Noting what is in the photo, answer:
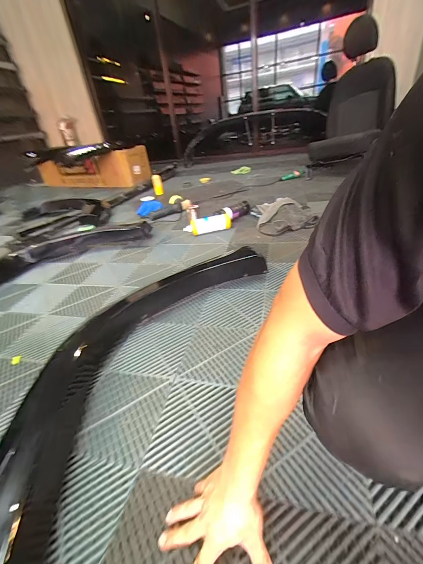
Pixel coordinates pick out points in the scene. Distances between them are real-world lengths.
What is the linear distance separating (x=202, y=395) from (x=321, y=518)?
0.968 ft

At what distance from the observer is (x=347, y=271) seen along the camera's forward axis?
0.729 feet

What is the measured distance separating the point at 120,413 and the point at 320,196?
1.590 metres

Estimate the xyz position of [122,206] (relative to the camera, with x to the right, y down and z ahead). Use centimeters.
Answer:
(-68.6, -58.7, 199.8)

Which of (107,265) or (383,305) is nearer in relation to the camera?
(383,305)

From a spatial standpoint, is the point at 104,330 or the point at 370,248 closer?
the point at 370,248

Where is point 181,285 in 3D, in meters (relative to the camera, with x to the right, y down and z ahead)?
(-0.099, 0.011, 0.864)

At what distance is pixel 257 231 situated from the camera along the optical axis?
1310mm

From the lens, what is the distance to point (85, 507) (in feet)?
1.465

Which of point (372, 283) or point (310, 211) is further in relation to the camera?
point (310, 211)

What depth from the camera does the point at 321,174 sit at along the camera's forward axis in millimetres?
2030

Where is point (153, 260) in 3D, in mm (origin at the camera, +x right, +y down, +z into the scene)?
(-271, -98, 1197)

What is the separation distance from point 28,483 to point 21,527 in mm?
69

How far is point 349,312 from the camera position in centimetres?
23.5

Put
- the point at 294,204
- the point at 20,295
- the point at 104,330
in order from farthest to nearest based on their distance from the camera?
the point at 294,204
the point at 20,295
the point at 104,330

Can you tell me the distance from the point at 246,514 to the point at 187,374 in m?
0.339

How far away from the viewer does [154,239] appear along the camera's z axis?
140.8cm

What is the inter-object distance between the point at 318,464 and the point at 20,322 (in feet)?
3.304

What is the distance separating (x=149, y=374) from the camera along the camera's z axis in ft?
2.183

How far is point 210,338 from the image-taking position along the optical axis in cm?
75.3

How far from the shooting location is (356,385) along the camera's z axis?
24.7 cm

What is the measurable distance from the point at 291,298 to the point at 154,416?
460mm

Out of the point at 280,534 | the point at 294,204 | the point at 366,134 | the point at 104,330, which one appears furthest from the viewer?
the point at 366,134
